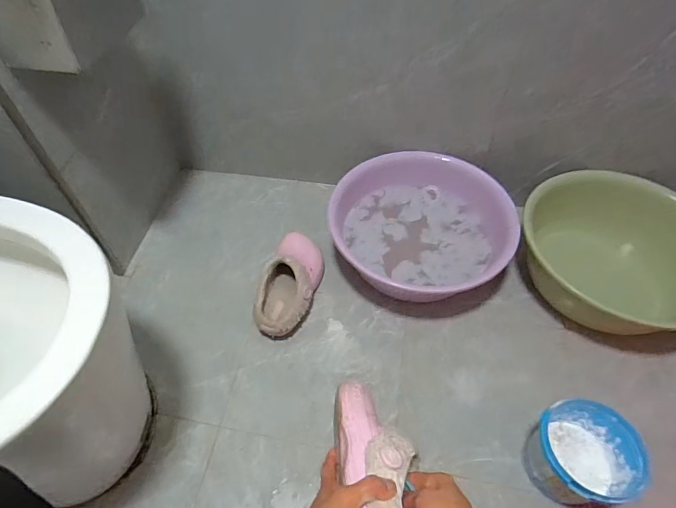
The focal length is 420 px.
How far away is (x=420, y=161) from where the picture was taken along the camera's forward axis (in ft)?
3.130

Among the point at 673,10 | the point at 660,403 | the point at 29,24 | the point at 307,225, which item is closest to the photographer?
the point at 29,24

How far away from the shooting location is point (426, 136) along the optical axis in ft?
2.999

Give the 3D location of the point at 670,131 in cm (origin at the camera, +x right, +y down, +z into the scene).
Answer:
(61.9, -22.8, 83.9)

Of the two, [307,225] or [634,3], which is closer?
[634,3]

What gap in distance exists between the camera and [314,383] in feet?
2.496

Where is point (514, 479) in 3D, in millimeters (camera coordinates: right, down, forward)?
(271, 348, 676)

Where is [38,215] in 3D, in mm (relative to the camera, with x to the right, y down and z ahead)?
(-375, -48, 505)

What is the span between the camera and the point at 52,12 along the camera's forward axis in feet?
1.645

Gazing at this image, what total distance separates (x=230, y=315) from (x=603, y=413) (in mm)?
651

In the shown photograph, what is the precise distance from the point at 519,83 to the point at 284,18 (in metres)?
0.451

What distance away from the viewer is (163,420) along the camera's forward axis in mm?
724

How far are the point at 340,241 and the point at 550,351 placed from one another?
1.438ft

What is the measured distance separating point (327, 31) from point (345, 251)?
0.412 meters

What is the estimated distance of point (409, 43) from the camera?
0.788 m

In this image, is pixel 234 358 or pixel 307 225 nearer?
pixel 234 358

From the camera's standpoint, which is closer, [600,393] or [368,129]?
[600,393]

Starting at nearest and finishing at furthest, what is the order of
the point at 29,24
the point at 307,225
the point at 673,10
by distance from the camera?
1. the point at 29,24
2. the point at 673,10
3. the point at 307,225

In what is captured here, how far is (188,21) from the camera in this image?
2.635 feet

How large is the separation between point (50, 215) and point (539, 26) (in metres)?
0.796

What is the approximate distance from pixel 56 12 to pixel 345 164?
610 mm

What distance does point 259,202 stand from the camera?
1042 mm

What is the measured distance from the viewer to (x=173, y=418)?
28.68 inches
